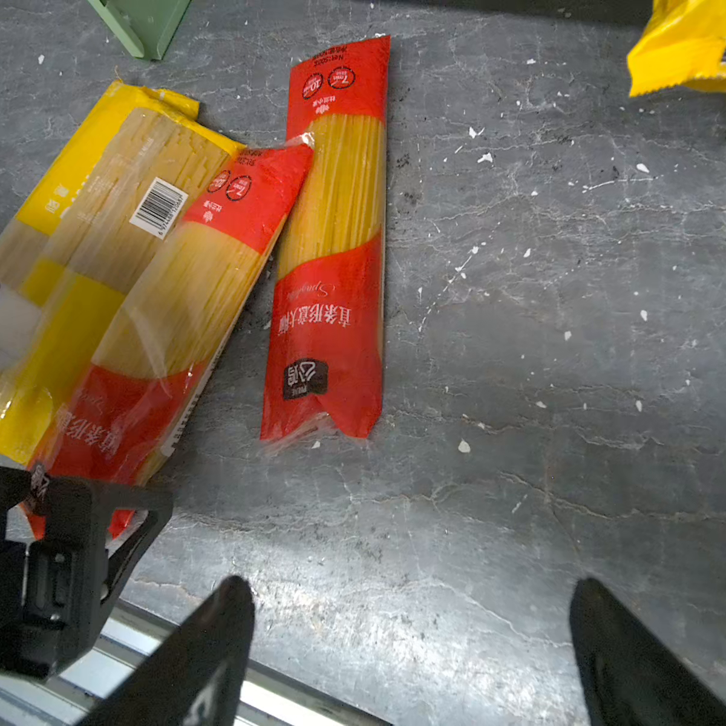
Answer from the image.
left or right to line up w/ the long yellow spaghetti pack at (723, 46)? Answer: That's right.
Does the direction the gripper faces take it within 2 inches of the barcode spaghetti bag at (323, 371)? Answer: no
In the end effector frame, what up/down move lines me up with the long yellow spaghetti pack at (723, 46)? I need it in inches. Answer: About 4.6 inches up.
How much does the wrist need to advance for the fingertips to be even with the barcode spaghetti bag at (323, 371)? I need it in inches. Answer: The barcode spaghetti bag at (323, 371) is 6.0 inches ahead.
tcp to the long yellow spaghetti pack at (723, 46) along the approach axis, how far
I need it in inches. Answer: Roughly 4.3 inches.
